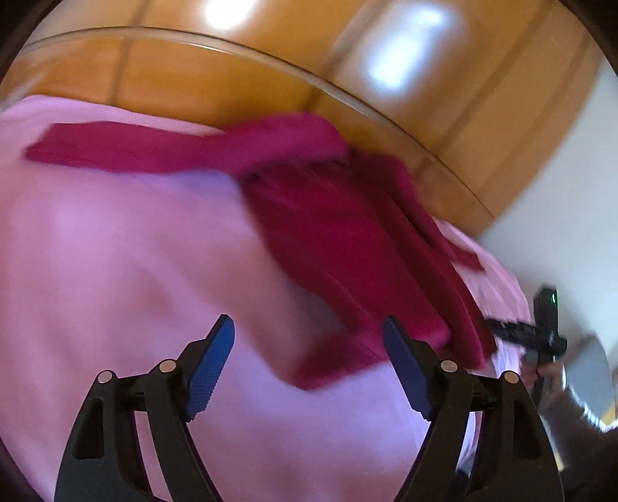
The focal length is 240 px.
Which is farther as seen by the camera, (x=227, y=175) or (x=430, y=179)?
(x=430, y=179)

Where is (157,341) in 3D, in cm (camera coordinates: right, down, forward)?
(-10.0, 5.5, 12.4)

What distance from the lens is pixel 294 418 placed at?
14.0 centimetres

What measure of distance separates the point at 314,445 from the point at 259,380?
63mm

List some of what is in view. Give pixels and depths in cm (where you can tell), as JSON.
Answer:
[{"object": "pink bed", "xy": [116, 270], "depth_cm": 12.9}, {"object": "crimson garment", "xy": [348, 247]}]

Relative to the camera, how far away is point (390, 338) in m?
0.098

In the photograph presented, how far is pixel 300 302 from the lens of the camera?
0.212 metres

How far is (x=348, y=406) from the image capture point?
0.539ft

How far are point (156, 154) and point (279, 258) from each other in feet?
0.622

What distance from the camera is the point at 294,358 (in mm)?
172

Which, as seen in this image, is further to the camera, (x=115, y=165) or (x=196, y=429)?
(x=115, y=165)

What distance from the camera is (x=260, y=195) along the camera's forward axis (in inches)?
10.85

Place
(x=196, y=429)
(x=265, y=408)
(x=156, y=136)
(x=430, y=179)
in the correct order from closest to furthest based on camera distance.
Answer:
(x=196, y=429)
(x=265, y=408)
(x=156, y=136)
(x=430, y=179)

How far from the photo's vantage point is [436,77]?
16.28 inches

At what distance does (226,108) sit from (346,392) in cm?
54.5

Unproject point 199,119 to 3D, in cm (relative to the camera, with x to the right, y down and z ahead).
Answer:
(-24.7, -30.5, 42.1)

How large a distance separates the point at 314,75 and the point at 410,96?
252 mm

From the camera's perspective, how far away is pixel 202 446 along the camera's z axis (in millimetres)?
98
